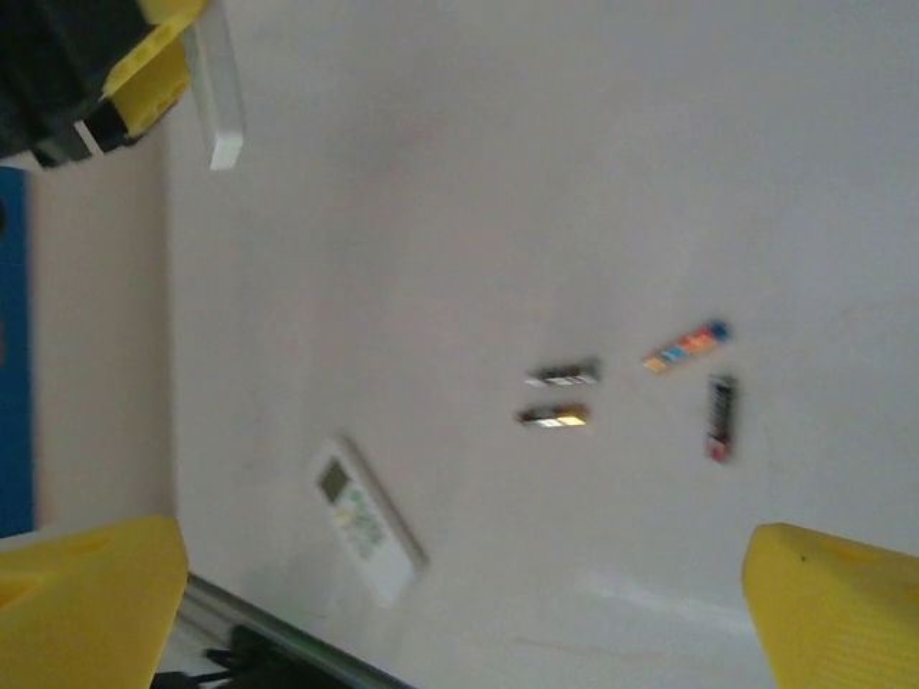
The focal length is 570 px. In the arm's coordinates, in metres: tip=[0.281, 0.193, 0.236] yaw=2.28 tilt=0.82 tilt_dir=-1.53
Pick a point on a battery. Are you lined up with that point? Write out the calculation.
Battery: pixel (722, 386)
Where the gripper would land, going straight down: (766, 418)
Offset right in the picture ≈ -0.020 m
Offset up in the picture ≈ 0.014 m
Picture right, in the arm's axes = (cos(yaw), sin(yaw)) = (cos(2.28), sin(2.28)) = (-0.651, 0.759)
Picture up, in the arm's axes = (-sin(yaw), cos(yaw)) = (-0.759, -0.651)
Move = offset right × picture right + offset up × picture up = -0.020 × (-0.651, 0.759) + 0.014 × (-0.759, -0.651) = (0.002, -0.024) m
Target = tip + move = (0.281, 0.193) + (0.002, -0.024) = (0.283, 0.169) m
Length of the move = √(0.002² + (-0.024)²) = 0.024 m
Lined up (within 0.02 m)? 0.024 ≥ 0.02, so no
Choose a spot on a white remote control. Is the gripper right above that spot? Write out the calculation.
White remote control: pixel (368, 527)
Where the gripper would land, going straight down: (766, 418)
Offset right in the picture ≈ -0.277 m
Offset up in the picture ≈ -0.109 m
Picture right, in the arm's axes = (cos(yaw), sin(yaw)) = (cos(2.28), sin(2.28)) = (-0.651, 0.759)
Picture up, in the arm's axes = (-sin(yaw), cos(yaw)) = (-0.759, -0.651)
Move = offset right × picture right + offset up × picture up = -0.277 × (-0.651, 0.759) + (-0.109) × (-0.759, -0.651) = (0.263, -0.139) m
Target = tip + move = (0.281, 0.193) + (0.263, -0.139) = (0.544, 0.054) m
Length of the move = √(0.263² + (-0.139)²) = 0.297 m
Lined up (within 0.02 m)? 0.297 ≥ 0.02, so no
